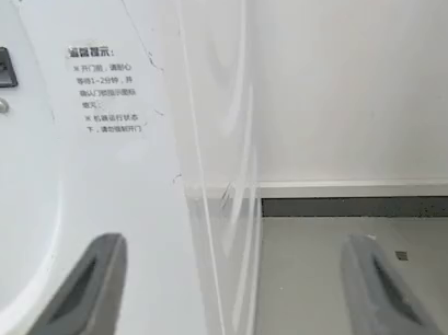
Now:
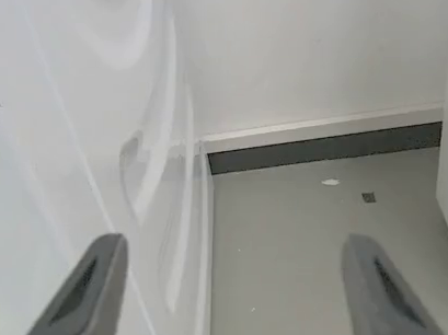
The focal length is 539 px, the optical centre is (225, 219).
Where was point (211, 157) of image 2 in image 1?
[265, 201]
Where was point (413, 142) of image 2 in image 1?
[447, 211]
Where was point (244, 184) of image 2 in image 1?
[290, 228]
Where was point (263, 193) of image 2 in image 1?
[307, 239]
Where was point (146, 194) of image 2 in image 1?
[230, 234]
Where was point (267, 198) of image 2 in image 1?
[311, 244]
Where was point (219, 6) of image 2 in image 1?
[291, 75]
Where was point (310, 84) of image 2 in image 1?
[361, 150]
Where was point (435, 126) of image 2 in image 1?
out of view
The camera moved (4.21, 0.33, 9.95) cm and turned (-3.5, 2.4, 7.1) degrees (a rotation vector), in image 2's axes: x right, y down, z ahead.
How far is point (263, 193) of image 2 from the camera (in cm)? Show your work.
Same point in image 1: (307, 239)
Lens distortion: small
With the camera's turn undone = (307, 239) rotated by (3.5, -2.4, -7.1) degrees = (284, 197)
Parallax in x = 284 - 263 = 21 px
Pixels from centre = 284 - 225 = 59 px
Depth = (focal length · move right - pixels from centre · move ahead) / parallax = (539 · 4.21 - 59 · 9.95) / 21 = (2269.19 - 587.05) / 21 = 1682.14 / 21 = 80.1 cm
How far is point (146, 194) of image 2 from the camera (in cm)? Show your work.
Same point in image 1: (230, 234)
Lens distortion: small
With the camera's turn undone = (230, 234) rotated by (3.5, -2.4, -7.1) degrees = (207, 202)
Parallax in x = 207 - 146 = 61 px
Pixels from centre = 207 - 225 = -18 px
Depth = (focal length · move right - pixels from centre · move ahead) / parallax = (539 · 4.21 - (-18) · 9.95) / 61 = (2269.19 - (-179.1)) / 61 = 2448.29 / 61 = 40.1 cm
